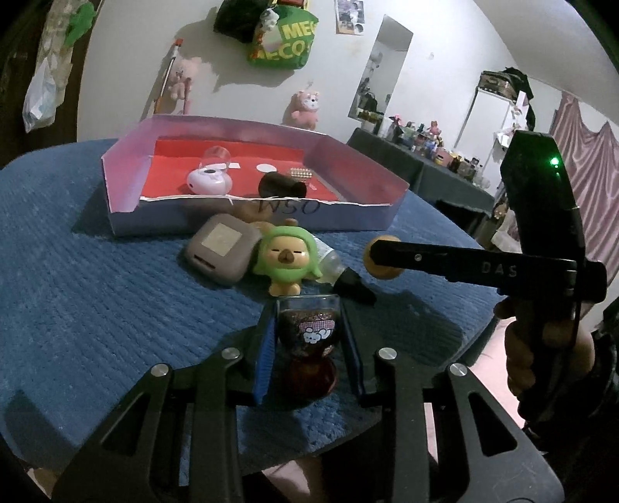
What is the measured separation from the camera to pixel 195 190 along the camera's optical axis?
0.226 metres

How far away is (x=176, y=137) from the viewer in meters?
0.297

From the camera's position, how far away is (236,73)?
1.022 m

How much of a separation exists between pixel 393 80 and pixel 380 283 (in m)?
1.783

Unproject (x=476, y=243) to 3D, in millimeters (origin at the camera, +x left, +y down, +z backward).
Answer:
(-348, -8, -401)

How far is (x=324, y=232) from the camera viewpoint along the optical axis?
252 millimetres

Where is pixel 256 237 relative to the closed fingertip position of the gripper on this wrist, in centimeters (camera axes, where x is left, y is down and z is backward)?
(3.5, -4.2, -3.3)

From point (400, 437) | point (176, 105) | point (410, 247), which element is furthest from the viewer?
point (176, 105)

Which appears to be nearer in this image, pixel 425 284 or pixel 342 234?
pixel 425 284

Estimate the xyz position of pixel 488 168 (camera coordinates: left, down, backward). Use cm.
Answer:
(-166.5, -72.7, -164.2)

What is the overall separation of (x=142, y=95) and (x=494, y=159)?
8.970 ft

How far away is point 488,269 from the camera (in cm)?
8.9

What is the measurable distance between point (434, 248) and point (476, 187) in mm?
1823

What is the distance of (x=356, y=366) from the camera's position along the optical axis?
0.073 meters

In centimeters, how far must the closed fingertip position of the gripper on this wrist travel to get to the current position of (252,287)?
5.1

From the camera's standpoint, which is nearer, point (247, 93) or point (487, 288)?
point (487, 288)

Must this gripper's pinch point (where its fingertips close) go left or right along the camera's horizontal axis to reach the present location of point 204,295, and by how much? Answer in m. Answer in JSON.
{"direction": "left", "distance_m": 0.067}

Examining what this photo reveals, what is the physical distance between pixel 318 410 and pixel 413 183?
1206mm

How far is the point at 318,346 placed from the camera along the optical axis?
0.098 meters

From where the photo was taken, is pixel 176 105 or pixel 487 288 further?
pixel 176 105

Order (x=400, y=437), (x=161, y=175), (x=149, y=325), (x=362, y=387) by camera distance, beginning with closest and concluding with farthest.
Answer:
1. (x=400, y=437)
2. (x=362, y=387)
3. (x=149, y=325)
4. (x=161, y=175)

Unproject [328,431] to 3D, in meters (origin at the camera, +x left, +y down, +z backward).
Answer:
(-0.011, 0.095, -0.096)

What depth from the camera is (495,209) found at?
6.428 ft

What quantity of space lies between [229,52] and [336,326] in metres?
1.430

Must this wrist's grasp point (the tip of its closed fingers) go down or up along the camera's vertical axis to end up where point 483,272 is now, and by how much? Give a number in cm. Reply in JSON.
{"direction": "up", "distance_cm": 2.3}

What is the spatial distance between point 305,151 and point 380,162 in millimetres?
1051

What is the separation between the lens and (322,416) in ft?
0.335
